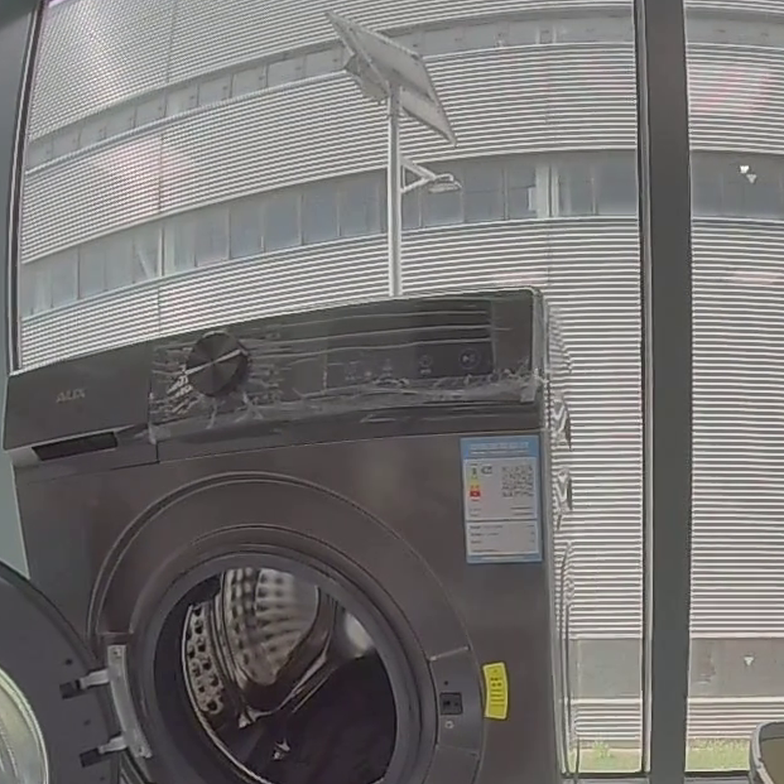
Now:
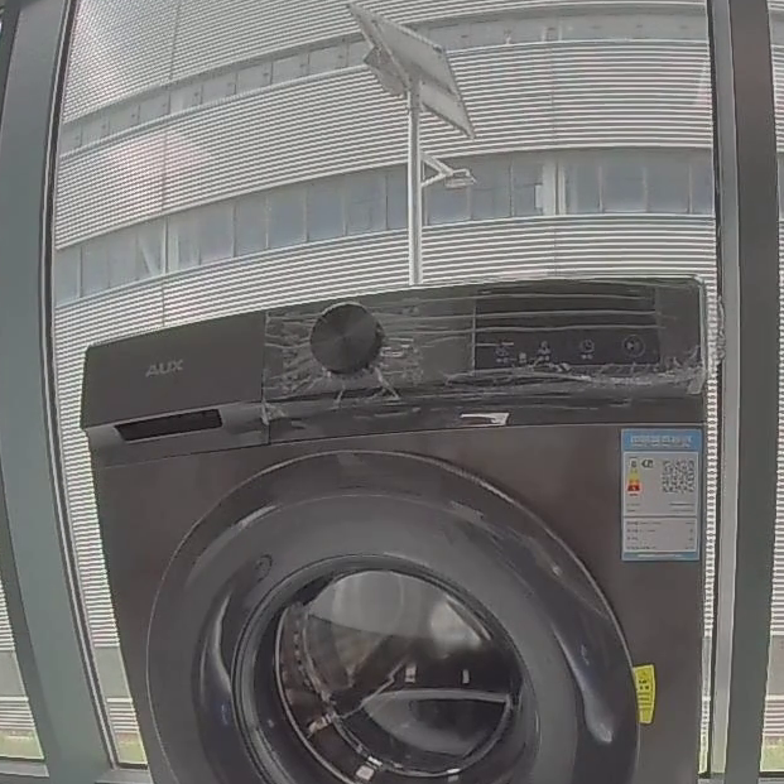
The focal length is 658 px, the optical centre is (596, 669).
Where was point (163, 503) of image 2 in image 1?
[73, 518]
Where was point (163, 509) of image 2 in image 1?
[73, 524]
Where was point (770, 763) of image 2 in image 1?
[703, 762]
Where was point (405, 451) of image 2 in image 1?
[271, 466]
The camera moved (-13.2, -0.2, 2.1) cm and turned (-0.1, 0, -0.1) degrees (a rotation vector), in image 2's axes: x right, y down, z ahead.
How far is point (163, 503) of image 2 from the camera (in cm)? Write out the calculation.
Match in image 1: (73, 518)
Lens distortion: too large to triangulate
Depth by eye ≈ 53.1 cm
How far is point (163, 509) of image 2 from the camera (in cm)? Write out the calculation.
Match in image 1: (73, 524)
Lens distortion: too large to triangulate
Depth by eye ≈ 53.4 cm
